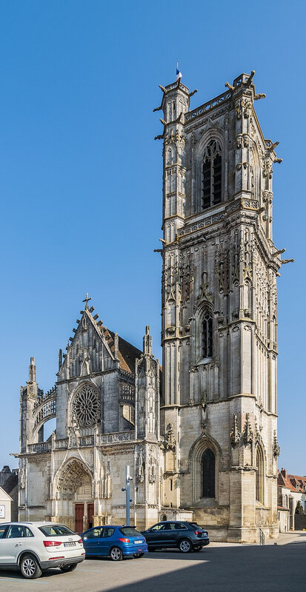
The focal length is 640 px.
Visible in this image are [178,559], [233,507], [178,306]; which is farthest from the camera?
[178,306]

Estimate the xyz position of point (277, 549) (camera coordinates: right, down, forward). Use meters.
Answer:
(5.29, 10.78, 27.34)

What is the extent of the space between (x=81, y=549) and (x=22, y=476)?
2578cm

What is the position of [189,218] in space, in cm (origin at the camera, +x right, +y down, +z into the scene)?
(246, -524, 4353)

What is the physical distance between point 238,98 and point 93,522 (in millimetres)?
28135

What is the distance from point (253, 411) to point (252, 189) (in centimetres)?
1510

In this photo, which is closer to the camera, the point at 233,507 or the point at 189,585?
the point at 189,585

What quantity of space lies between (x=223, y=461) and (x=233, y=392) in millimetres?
3883

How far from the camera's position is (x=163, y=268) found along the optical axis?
42750 mm

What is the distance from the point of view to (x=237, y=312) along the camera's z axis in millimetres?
37406

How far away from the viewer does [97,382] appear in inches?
1604

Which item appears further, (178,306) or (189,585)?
(178,306)

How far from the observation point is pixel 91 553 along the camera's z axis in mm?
21219

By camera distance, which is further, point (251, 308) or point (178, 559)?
point (251, 308)

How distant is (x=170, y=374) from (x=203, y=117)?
18.3 m

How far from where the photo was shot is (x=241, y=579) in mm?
15398

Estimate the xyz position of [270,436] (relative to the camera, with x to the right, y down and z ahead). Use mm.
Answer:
(7597, 9102, 41500)

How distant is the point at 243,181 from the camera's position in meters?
40.3

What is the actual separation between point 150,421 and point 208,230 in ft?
41.6

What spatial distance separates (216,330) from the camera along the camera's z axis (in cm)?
3875

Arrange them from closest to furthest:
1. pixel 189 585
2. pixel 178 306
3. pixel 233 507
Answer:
1. pixel 189 585
2. pixel 233 507
3. pixel 178 306

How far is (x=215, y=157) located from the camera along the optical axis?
145 feet

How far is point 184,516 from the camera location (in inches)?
1414
